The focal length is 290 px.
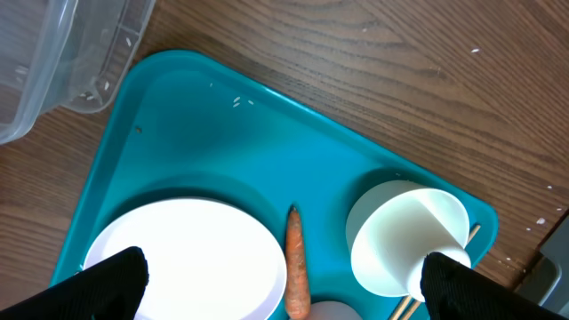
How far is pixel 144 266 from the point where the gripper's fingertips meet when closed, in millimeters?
46

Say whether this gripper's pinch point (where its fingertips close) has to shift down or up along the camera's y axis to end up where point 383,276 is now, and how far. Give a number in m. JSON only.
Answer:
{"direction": "down", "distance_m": 0.077}

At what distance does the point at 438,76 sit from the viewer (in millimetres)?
265

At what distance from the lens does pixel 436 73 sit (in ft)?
0.865

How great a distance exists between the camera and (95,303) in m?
0.071

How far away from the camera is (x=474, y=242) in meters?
0.338

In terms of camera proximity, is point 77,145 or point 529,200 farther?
point 529,200

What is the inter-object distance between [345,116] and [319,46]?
6.6 centimetres

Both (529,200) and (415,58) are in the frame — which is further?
(529,200)

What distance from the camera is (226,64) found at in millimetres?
232

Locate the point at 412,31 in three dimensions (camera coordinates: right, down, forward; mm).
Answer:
(109, -111, 246)

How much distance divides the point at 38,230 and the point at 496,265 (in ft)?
1.692

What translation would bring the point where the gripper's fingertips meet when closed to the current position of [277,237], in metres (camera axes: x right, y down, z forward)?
(-0.007, 0.045, 0.201)

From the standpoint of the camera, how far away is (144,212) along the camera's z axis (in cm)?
24.9

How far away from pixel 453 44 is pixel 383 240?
0.611 feet

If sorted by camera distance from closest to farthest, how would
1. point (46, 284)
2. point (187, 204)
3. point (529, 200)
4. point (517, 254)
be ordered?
point (187, 204)
point (46, 284)
point (529, 200)
point (517, 254)

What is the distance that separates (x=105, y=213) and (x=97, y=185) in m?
0.034

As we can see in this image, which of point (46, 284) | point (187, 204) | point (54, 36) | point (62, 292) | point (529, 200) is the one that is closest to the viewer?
point (62, 292)

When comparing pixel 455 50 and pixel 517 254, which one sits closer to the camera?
pixel 455 50

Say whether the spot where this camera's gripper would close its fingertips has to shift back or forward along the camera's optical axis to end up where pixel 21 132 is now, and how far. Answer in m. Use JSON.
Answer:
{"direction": "forward", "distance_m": 0.036}

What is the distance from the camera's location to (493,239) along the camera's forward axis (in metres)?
0.327

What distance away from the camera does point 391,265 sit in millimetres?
248

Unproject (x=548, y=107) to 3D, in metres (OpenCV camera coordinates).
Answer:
(0.273, -0.056, 0.297)

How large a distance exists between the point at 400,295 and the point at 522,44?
264 mm

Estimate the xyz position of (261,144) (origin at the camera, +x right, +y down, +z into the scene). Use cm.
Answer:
(-2.1, -1.4, 25.9)

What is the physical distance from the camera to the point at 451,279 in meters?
0.079
